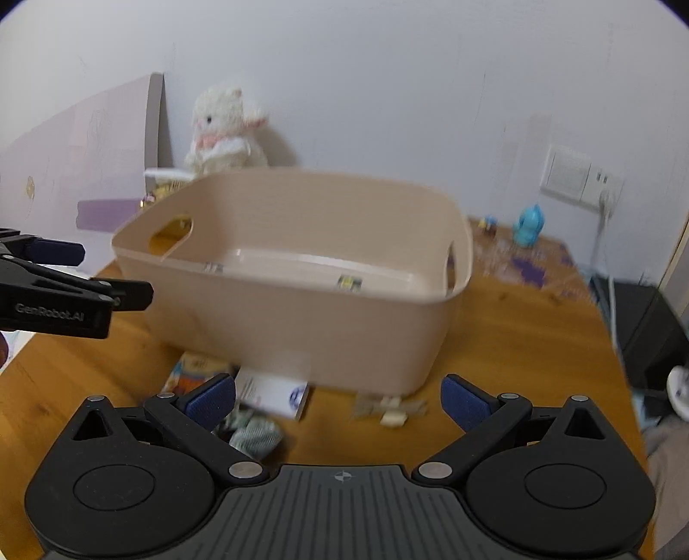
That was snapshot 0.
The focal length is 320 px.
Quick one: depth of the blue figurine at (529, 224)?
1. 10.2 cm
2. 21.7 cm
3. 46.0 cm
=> 3.
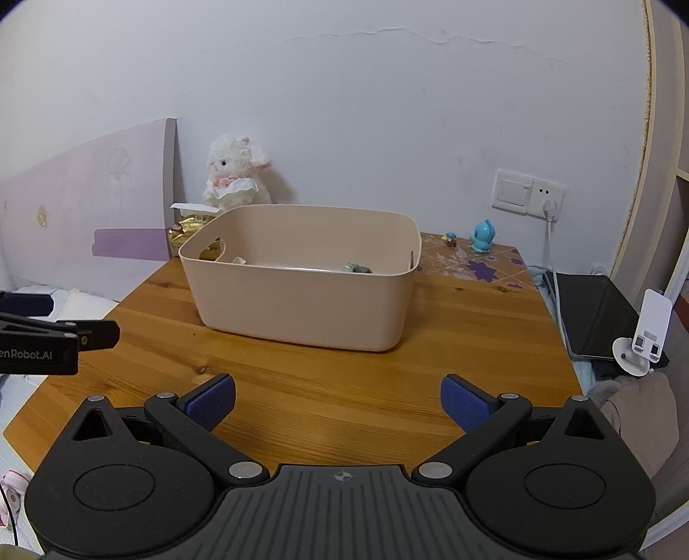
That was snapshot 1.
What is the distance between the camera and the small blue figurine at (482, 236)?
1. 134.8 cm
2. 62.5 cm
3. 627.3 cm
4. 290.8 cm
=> 2.
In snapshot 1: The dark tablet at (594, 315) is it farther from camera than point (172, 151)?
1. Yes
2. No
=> 2.
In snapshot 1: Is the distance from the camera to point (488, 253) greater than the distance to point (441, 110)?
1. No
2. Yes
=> 2.
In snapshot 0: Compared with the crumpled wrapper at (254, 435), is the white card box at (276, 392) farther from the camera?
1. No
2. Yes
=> 2.
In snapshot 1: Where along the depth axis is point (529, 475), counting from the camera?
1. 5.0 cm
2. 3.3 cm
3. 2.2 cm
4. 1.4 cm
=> 1.
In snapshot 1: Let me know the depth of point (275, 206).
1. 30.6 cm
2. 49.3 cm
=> 2.
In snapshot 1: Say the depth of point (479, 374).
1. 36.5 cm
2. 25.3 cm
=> 1.
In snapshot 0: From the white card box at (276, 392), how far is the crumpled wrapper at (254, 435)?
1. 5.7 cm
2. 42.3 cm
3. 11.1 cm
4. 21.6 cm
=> 1.
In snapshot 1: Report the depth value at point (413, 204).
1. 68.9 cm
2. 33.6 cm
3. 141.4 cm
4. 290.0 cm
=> 1.
